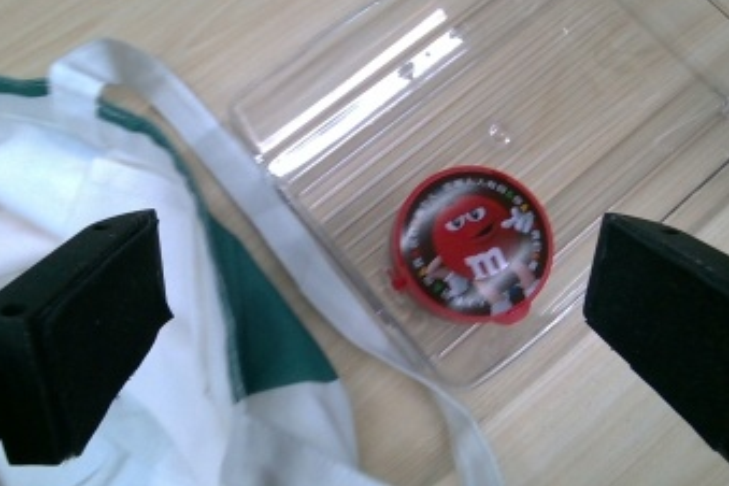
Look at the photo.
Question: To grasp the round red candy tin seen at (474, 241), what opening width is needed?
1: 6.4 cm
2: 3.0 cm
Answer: 1

